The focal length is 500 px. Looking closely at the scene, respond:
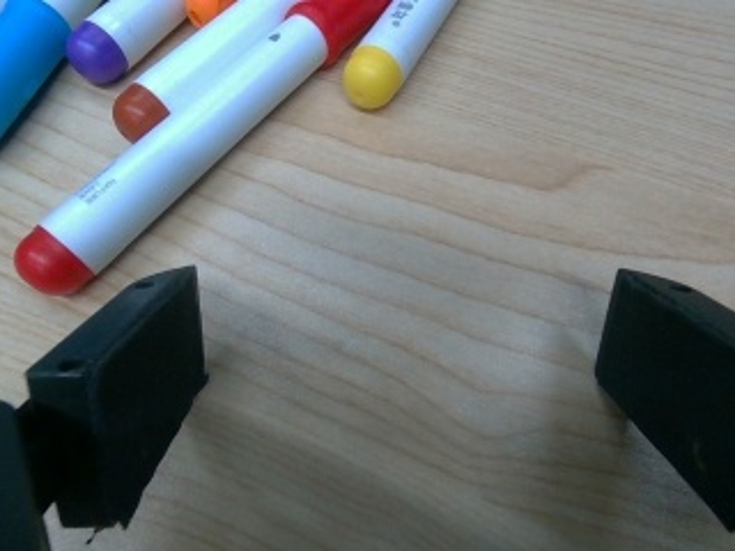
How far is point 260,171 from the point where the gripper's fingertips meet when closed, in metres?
0.048

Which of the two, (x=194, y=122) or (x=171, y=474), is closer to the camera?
(x=171, y=474)

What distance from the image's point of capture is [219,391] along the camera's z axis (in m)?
0.100

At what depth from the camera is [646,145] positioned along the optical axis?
13.2 cm

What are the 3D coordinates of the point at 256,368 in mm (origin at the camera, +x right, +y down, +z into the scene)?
(-23, 19, 102)

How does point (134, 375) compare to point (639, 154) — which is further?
point (639, 154)

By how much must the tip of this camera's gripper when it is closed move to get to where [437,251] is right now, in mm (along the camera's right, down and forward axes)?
(11, -12, 3)

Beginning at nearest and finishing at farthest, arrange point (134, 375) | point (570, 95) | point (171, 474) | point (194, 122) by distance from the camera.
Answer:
1. point (134, 375)
2. point (171, 474)
3. point (194, 122)
4. point (570, 95)

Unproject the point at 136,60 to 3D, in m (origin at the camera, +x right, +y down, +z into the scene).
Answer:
(-0.064, -0.060, 0.136)

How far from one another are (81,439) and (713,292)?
125mm

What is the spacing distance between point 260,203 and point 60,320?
51 mm

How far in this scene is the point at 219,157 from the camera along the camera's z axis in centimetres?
12.0

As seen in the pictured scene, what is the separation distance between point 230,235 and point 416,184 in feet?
0.154

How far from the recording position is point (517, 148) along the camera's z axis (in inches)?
5.13

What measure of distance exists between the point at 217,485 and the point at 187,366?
2.6cm

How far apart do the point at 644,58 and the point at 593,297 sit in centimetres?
8.2

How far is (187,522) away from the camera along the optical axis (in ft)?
0.293

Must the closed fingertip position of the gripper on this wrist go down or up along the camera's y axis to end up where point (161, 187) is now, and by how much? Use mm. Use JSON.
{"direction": "up", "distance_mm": 26}

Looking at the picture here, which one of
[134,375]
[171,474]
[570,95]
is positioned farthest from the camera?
[570,95]

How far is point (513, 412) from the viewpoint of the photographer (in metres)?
0.100

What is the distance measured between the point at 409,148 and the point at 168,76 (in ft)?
0.204

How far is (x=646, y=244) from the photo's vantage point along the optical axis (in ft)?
0.388

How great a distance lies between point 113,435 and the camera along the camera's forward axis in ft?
0.204

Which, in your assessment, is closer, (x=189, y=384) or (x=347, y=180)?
(x=189, y=384)

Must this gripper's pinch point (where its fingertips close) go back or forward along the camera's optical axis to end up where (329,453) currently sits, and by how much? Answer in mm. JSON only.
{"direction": "back", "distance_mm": 17}

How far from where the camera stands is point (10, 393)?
0.324ft

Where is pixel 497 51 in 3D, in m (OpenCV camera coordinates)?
(0.038, -0.066, 0.147)
